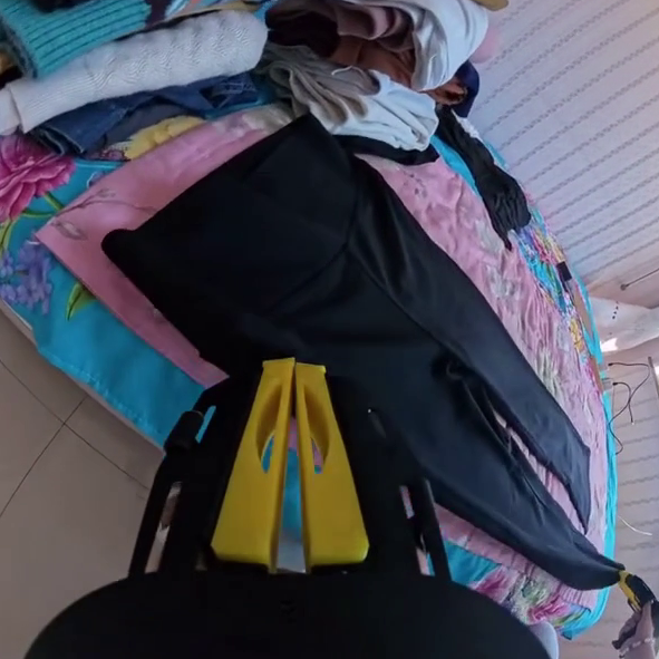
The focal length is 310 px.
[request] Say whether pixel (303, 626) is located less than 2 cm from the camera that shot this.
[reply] No
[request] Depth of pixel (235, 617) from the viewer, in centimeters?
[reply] 3.8 cm
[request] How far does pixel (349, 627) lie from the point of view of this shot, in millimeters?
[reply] 38 mm
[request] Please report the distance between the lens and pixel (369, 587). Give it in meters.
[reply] 0.045 m
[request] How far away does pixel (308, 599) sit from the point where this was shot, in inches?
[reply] 1.7 in
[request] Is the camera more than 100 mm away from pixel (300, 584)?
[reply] No
